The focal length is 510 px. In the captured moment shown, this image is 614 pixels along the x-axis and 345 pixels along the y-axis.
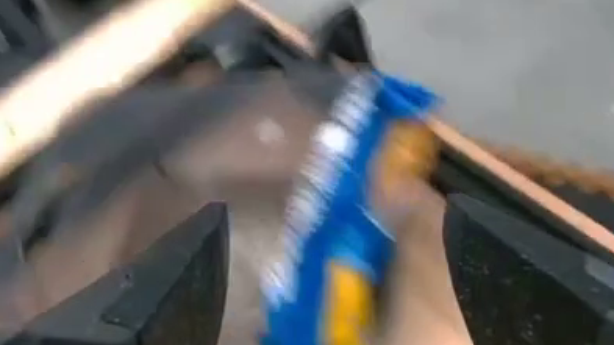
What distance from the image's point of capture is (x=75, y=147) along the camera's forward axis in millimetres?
298

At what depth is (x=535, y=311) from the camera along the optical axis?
0.247 feet

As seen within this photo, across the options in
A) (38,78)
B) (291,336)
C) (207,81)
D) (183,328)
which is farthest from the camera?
(38,78)

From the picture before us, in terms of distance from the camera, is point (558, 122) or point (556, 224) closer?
point (556, 224)

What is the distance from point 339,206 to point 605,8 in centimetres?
153.3

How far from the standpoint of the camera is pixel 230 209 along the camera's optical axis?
324mm

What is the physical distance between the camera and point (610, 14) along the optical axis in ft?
4.523

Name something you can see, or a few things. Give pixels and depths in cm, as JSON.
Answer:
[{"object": "packet", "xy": [328, 259], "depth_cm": 16.7}]

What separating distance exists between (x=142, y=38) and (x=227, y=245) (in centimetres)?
40.1

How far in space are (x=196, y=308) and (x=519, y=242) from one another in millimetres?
53

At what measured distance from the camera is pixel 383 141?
190 millimetres

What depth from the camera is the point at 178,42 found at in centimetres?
40.9

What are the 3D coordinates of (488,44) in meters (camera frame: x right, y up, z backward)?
(0.502, 0.358, -1.420)

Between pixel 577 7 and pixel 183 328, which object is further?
pixel 577 7

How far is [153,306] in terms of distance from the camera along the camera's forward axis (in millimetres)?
64

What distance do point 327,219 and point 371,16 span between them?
153.6cm

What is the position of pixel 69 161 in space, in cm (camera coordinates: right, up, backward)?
(-14.4, 0.7, -30.0)

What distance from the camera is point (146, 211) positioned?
338 millimetres
